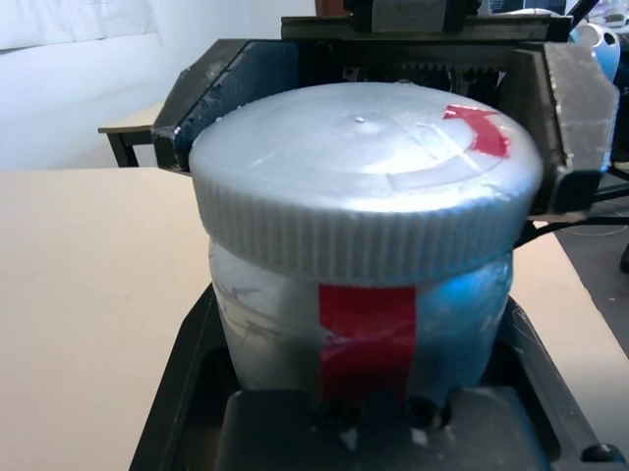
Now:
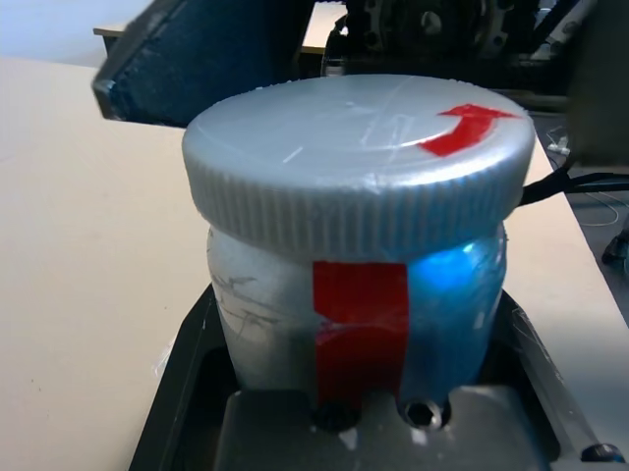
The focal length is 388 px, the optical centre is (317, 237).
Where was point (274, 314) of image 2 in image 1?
moved
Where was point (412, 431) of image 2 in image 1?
on the gripper
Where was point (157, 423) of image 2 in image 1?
on the gripper
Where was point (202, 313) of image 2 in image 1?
on the gripper
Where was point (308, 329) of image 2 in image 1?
on the gripper
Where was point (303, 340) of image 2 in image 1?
on the gripper
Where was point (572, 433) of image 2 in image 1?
on the gripper
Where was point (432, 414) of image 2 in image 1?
on the gripper
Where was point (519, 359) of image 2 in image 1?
on the gripper
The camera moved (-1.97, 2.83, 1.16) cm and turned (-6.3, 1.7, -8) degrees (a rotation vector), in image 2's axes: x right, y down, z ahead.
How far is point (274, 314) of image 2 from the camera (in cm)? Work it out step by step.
In image 1: it moved, so can't triangulate
Estimated depth ≈ 6.4 cm
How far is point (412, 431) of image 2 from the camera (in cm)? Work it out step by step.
In image 1: it moves with the camera, so can't triangulate
Estimated depth ≈ 5.6 cm
